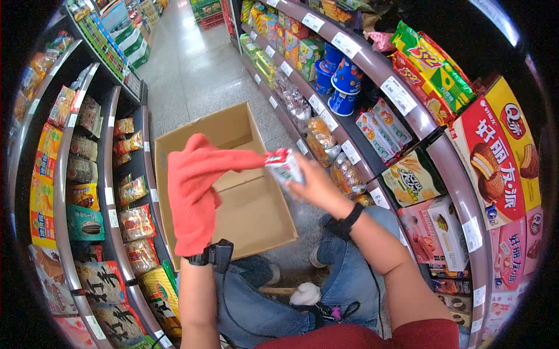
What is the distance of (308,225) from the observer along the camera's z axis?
831mm

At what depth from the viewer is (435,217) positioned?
285mm

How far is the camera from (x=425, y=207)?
33.3 cm

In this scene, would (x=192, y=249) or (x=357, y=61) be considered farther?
(x=357, y=61)

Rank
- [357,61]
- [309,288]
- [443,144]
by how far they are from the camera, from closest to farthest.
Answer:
[443,144]
[357,61]
[309,288]

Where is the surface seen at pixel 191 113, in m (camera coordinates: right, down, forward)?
(-0.600, -0.375, 1.078)

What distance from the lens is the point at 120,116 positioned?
0.85 metres

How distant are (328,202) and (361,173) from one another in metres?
0.28

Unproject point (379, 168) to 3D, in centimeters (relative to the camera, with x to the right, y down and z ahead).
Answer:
(31.7, 0.1, 50.6)

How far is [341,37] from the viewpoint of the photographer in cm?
31.9

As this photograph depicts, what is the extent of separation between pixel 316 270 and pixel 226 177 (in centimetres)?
65.3

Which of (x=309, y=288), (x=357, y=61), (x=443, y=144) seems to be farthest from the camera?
(x=309, y=288)

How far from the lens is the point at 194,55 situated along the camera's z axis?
4.331 ft

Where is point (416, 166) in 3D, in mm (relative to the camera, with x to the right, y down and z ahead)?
(326, -4, 334)

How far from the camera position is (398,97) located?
271 millimetres

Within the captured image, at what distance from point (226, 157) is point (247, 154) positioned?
0.08 meters

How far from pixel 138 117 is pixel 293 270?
139.1 cm

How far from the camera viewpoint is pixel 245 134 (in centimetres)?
75.5

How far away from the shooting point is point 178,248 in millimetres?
274

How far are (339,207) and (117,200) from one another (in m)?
1.02

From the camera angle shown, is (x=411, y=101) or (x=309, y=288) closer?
(x=411, y=101)

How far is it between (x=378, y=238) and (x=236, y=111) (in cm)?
64.1

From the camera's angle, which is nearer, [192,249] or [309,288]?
[192,249]
